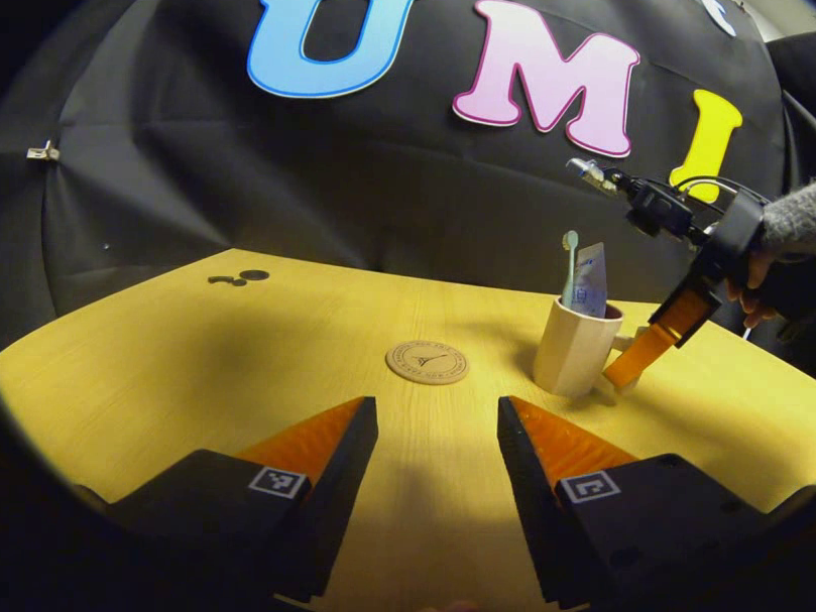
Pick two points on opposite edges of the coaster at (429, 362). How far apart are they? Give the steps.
True span ≈ 8.5 cm
Opposite edges: (385, 355), (468, 369)
Span in the image = sqrt((468 - 385)^2 + (369 - 355)^2) = 84 px
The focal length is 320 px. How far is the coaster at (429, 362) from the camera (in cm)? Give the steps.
Depth = focal length * true span / span in the image = 320 * 8.5 / 84 = 32.4 cm
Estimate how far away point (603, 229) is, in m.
0.589
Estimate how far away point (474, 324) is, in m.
0.430
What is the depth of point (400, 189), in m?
0.536
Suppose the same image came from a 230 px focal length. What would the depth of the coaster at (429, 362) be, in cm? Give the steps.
Depth = focal length * true span / span in the image = 230 * 8.5 / 84 = 23.3 cm
